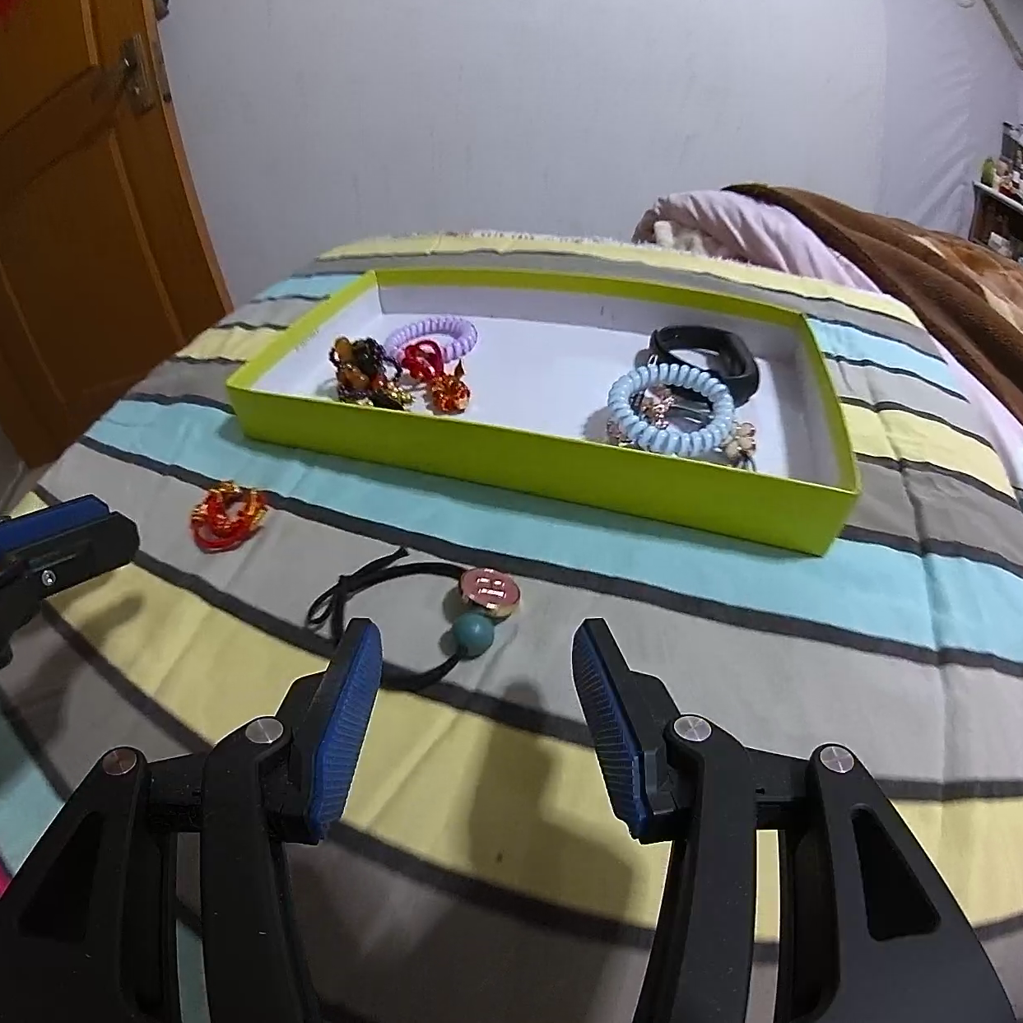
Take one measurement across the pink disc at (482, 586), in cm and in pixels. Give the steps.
True size: about 2.0 cm
Endpoints: (461, 576), (518, 605)
Size in the image = sqrt((518 - 461)^2 + (605 - 576)^2) = 64 px
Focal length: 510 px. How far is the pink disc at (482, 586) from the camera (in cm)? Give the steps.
Distance = focal length * true size / size in the image = 510 * 2.0 / 64 = 15.9 cm
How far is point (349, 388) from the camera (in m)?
0.248
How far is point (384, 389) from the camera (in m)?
0.236
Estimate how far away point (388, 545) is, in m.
0.186
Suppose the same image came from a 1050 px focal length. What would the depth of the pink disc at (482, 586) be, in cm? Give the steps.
Distance = focal length * true size / size in the image = 1050 * 2.0 / 64 = 32.8 cm
